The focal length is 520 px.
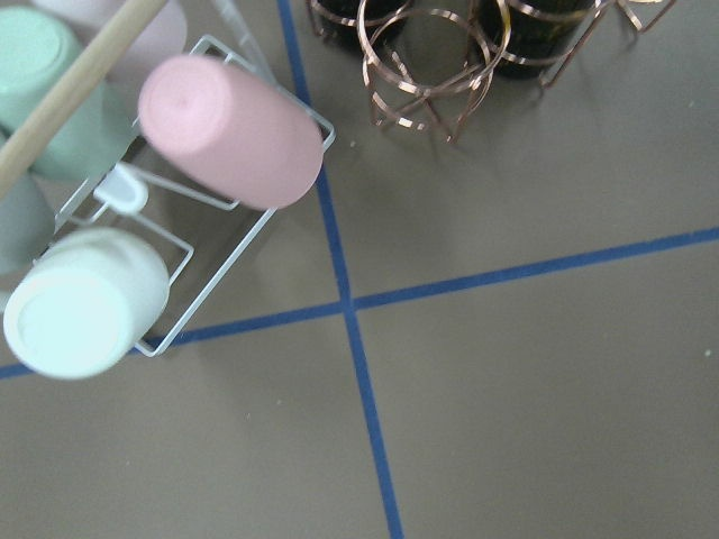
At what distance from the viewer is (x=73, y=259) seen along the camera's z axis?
0.257 metres

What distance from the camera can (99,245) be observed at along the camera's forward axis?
0.281 meters

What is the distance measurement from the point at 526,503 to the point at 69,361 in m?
0.326

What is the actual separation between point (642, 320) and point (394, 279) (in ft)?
0.619

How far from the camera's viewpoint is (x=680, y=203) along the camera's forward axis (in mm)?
398

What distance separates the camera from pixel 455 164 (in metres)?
0.406

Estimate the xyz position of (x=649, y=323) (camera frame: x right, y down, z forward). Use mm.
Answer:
(219, 39, 394)

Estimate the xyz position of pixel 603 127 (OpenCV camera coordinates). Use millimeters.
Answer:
(188, -112, 403)

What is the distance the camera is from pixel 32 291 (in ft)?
0.802

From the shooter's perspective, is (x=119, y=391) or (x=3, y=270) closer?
(x=3, y=270)

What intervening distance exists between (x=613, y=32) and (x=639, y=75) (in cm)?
4.0

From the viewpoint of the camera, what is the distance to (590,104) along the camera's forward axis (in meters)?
0.405

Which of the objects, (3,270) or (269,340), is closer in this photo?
(3,270)

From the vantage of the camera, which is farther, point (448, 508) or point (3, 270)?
point (448, 508)

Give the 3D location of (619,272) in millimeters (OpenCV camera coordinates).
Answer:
(197, 0, 397)

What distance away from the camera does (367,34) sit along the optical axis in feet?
1.325

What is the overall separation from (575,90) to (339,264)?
22.8 cm

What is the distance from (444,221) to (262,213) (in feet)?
0.465

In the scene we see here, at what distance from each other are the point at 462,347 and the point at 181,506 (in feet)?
0.813

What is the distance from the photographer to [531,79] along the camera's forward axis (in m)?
0.408

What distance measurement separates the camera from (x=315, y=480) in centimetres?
39.8
